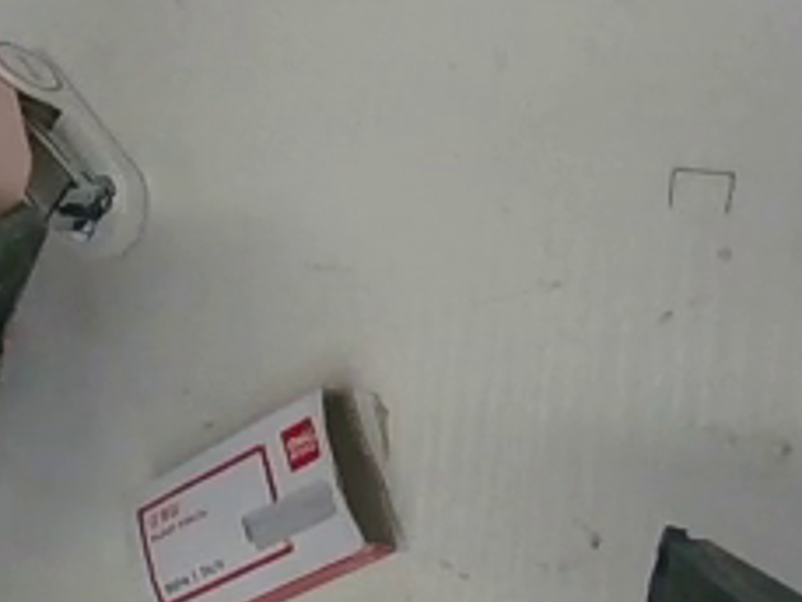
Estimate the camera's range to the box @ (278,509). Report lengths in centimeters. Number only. 30.9
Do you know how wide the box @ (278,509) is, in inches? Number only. 1.6
